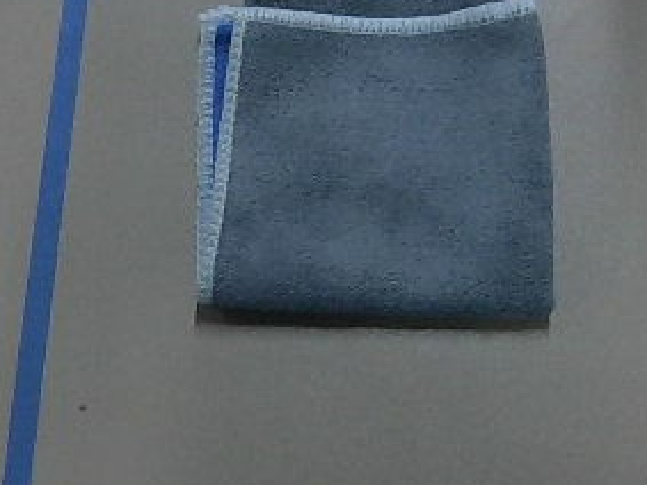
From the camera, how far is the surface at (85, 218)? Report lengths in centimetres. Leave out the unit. 39
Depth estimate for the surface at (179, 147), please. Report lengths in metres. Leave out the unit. 0.40
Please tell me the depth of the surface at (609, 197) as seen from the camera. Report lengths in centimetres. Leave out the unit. 39
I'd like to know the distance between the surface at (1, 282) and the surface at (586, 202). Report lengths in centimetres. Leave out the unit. 22
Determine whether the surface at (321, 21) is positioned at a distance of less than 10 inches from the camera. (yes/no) no
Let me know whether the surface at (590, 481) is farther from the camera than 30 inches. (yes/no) no
